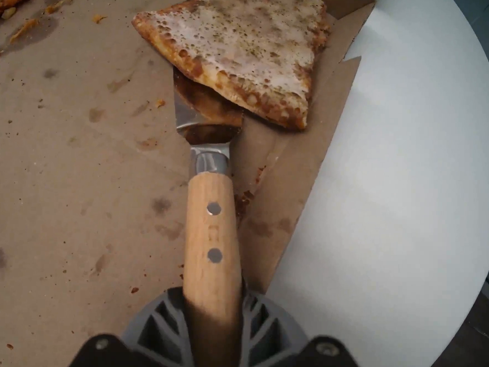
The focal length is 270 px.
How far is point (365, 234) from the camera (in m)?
0.164
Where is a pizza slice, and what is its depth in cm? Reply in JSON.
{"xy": [250, 40], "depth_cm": 16.7}
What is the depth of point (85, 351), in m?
0.072
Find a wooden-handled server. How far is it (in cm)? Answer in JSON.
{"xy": [208, 120], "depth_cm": 14.9}
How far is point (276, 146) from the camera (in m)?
0.170
